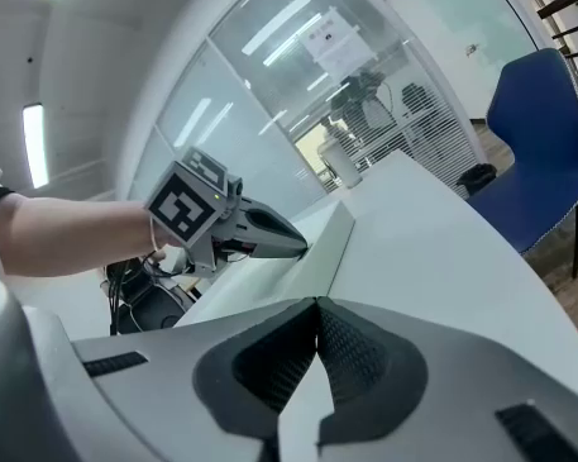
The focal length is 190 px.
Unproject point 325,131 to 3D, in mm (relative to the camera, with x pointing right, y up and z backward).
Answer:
(239, 679, -1172)

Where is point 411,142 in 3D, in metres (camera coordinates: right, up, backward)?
(0.791, 0.566, -0.998)

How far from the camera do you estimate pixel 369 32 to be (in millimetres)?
736

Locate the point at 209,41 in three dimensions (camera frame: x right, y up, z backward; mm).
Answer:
(-719, 1500, -1085)

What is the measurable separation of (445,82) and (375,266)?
131.7 centimetres

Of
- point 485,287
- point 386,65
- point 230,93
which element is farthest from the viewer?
point 230,93

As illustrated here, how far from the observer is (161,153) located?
188.7 cm

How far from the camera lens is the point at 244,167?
155.8cm

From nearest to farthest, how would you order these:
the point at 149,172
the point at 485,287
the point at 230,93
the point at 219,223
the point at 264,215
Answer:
the point at 485,287 < the point at 219,223 < the point at 264,215 < the point at 230,93 < the point at 149,172

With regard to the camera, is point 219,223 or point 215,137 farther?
point 215,137

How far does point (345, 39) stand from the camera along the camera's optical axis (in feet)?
2.648

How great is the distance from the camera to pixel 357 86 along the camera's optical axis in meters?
0.948

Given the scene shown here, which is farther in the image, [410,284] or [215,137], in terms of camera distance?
[215,137]

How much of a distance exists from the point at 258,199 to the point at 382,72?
4.436ft

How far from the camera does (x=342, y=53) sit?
86.4 cm

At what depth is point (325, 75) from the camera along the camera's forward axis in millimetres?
978

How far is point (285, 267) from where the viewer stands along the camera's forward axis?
267 millimetres

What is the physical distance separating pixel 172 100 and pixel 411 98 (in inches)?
82.07

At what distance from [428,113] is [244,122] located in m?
1.327

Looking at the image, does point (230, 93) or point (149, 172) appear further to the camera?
point (149, 172)

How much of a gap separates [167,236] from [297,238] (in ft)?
0.529

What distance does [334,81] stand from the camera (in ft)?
3.217

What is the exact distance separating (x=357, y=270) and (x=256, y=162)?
1.440 m
